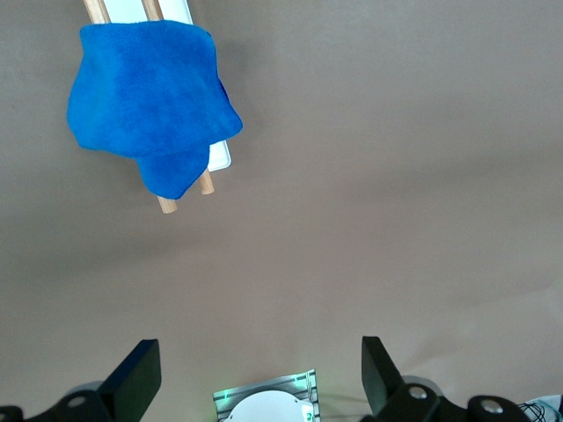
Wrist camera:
**Question:** Report the depth value at the towel @ (145, 100). Use inches. Answer in a sentence.
**Answer:** The distance between the lens and the towel @ (145, 100) is 12.0 in.

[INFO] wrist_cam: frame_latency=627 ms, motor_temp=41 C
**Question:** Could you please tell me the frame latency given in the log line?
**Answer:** The frame latency is 627 ms.

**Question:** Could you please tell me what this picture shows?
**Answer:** A blue cloth is draped over light wooden rods with a white piece beneath them, on a plain greyish-beige surface, with black robot parts at the bottom edge.

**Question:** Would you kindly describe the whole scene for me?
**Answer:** A plain greyish-beige surface fills most of the view, with a blue cloth hanging over wooden rods and a white piece at the upper left. Black mechanical parts come in from both bottom corners, and a white rounded object with a greenish, shiny edge sits between them. Some thin wires are visible at the lower right.

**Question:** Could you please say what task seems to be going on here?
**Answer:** The robot seems to be handling a cloth on a wooden rack, either hanging it up or taking it off.

**Question:** Could you figure out which of the point at (202, 374) and the point at (314, 133) is farther away? Answer in a sentence.
**Answer:** When the point at (202, 374) and the point at (314, 133) are compared by camera distance, the farther is the point at (202, 374).

